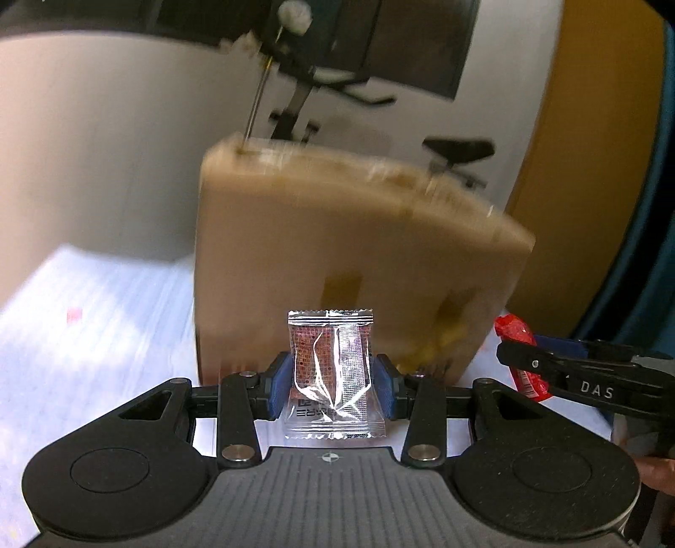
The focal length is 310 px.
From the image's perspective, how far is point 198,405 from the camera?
0.09 m

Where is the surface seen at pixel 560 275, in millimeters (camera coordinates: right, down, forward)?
(530, -15, 603)

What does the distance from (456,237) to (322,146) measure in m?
1.24

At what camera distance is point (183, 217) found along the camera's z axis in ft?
4.04

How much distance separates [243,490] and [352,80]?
2.974ft

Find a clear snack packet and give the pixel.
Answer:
(330, 375)

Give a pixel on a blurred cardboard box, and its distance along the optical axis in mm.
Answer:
(358, 261), 212 mm

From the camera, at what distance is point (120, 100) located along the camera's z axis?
0.69m

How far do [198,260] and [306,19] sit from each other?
5.113 feet

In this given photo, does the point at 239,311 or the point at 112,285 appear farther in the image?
the point at 112,285

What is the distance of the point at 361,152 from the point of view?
1242 mm

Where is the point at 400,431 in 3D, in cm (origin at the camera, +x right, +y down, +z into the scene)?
(6.5, 15.0, 28.7)

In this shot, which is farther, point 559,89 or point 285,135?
point 285,135

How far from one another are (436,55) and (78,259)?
140.1 centimetres

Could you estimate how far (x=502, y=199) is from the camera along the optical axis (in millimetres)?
1069

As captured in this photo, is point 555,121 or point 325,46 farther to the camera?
point 325,46

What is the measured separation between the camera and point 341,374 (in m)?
0.14

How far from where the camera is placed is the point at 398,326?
253 mm

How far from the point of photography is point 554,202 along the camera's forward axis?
55.5 cm
